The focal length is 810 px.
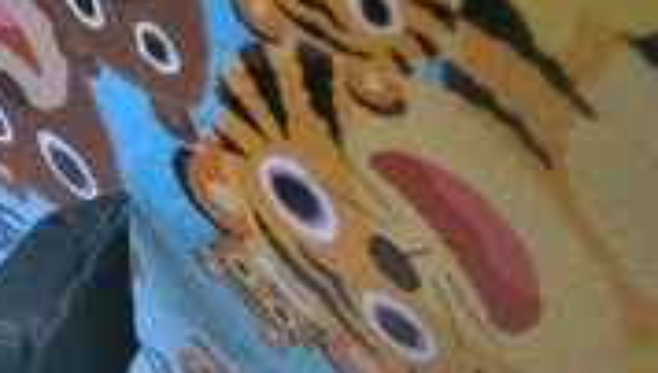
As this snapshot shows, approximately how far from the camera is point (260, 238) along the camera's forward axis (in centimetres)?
9.2

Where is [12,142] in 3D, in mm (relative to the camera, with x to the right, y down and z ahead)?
(-49, -7, 123)

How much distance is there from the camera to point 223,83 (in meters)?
0.077

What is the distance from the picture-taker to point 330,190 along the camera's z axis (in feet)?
0.251

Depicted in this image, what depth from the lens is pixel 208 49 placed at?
0.075m

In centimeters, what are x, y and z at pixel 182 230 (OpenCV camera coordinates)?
(-1.9, 0.6, 10.3)

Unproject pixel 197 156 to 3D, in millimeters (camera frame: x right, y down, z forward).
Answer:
(-15, -3, 90)

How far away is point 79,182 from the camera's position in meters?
0.116

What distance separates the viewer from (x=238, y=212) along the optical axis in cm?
9.1

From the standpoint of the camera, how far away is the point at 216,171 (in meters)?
0.089

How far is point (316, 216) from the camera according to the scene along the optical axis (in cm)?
8.1

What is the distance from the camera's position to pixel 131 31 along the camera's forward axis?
0.269 feet
